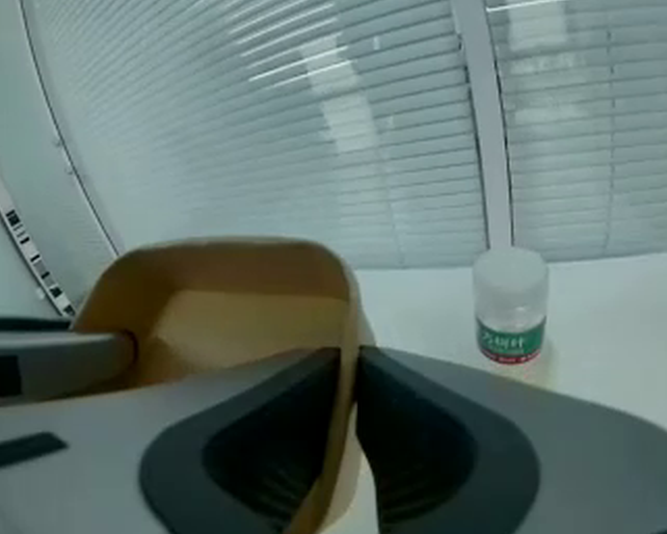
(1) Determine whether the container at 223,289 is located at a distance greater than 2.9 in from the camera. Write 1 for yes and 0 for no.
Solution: 1
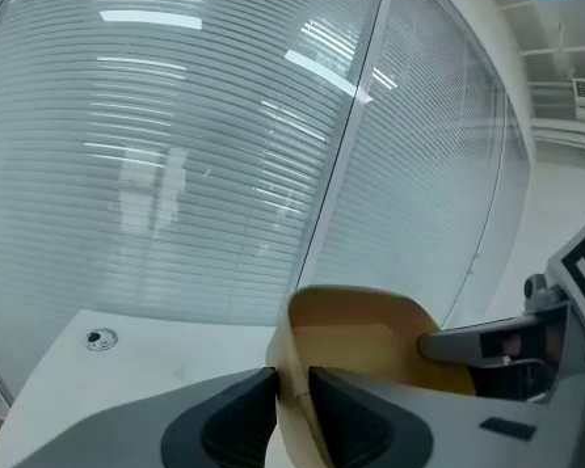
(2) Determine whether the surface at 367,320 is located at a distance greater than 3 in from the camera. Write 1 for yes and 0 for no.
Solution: 1
